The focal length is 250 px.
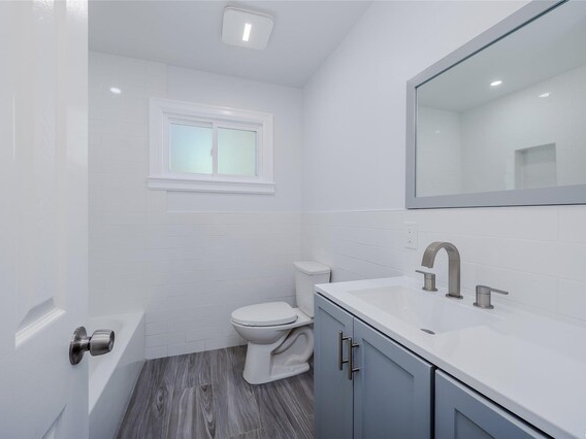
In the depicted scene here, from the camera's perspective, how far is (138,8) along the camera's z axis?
61.1 inches

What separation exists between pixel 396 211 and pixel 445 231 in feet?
0.97

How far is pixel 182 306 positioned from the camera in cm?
213

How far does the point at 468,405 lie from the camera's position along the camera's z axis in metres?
0.51

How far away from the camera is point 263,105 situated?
2405 millimetres

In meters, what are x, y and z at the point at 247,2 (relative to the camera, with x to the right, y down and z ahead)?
(-0.27, -1.29, 1.50)

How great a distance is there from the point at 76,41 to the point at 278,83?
215 cm

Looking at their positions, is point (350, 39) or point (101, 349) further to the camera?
point (350, 39)

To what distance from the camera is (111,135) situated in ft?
6.48

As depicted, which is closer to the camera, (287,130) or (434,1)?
(434,1)

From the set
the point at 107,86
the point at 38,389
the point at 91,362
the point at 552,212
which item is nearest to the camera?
the point at 38,389

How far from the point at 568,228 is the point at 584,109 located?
0.33 metres

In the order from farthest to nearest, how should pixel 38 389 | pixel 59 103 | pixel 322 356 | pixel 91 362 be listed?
pixel 91 362, pixel 322 356, pixel 59 103, pixel 38 389

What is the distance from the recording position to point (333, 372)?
103 centimetres

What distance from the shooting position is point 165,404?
156cm

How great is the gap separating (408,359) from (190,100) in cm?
239

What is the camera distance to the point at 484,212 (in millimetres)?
944

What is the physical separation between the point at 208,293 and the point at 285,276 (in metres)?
0.70

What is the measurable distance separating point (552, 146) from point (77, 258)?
131cm

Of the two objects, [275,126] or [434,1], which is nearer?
[434,1]

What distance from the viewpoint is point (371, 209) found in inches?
60.7

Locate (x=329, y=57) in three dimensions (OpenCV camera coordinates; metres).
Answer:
(0.29, -1.30, 2.03)

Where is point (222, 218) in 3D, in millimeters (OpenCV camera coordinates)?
(-630, -5, 2259)
